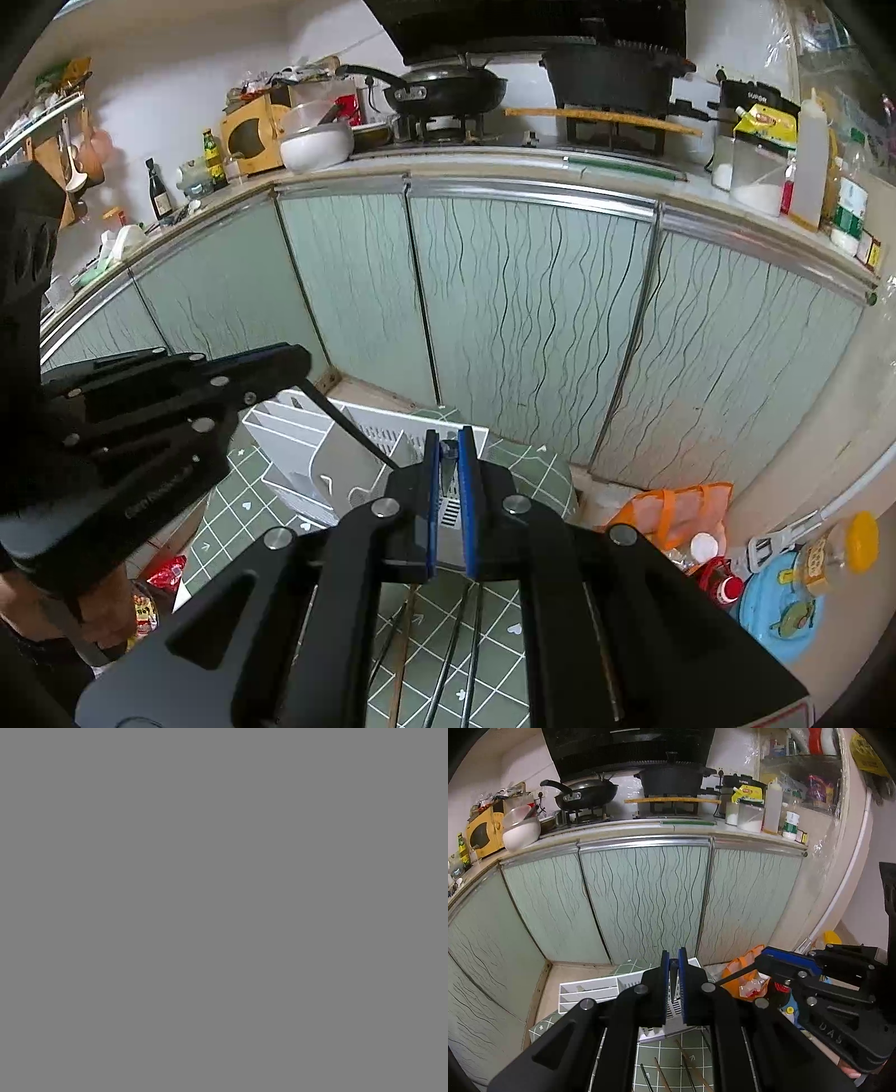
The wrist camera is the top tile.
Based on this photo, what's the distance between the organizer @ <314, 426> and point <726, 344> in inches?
Approx. 24 inches.
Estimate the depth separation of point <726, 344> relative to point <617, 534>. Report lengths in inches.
Approx. 14 inches.
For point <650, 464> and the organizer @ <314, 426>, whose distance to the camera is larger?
Point <650, 464>.
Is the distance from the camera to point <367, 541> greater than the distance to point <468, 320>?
No.
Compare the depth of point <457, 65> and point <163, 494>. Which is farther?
Point <457, 65>.
